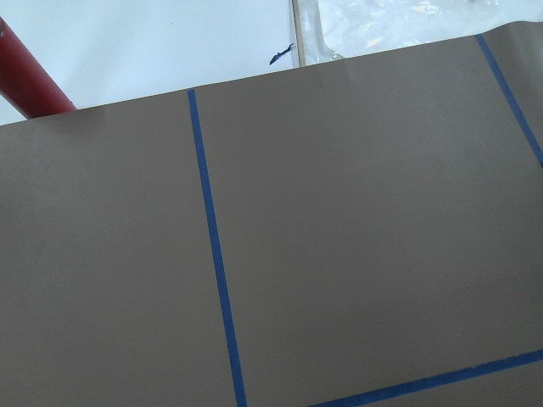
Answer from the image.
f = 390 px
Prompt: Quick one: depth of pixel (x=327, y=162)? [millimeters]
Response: About 480 millimeters.

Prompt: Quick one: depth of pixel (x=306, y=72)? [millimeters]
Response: About 527 millimeters.

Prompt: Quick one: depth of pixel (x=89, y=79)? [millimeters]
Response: About 649 millimeters.

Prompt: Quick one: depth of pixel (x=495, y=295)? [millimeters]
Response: About 422 millimeters.

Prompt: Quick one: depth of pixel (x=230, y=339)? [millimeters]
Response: About 412 millimeters.

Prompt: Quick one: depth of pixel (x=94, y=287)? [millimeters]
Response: About 433 millimeters.

